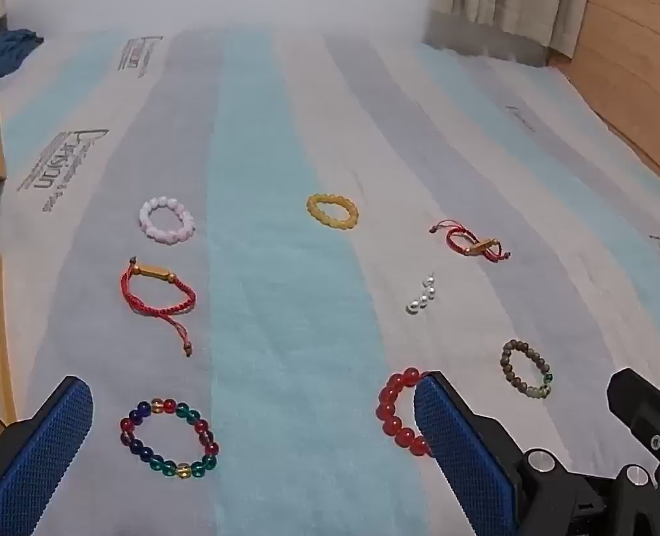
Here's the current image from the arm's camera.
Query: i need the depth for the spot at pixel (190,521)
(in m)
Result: 0.206
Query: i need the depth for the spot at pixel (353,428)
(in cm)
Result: 27.8
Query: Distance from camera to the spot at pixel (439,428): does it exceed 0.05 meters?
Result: yes
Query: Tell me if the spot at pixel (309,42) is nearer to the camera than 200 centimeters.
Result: yes
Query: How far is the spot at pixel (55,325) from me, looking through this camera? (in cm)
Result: 27.8
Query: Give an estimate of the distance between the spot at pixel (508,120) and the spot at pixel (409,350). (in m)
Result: 0.839
